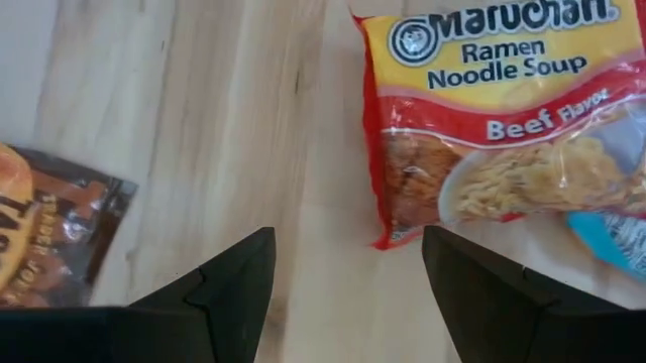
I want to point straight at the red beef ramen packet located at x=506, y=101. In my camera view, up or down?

up

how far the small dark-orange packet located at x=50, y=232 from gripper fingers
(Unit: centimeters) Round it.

14

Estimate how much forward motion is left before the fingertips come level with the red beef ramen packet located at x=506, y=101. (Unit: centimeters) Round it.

5

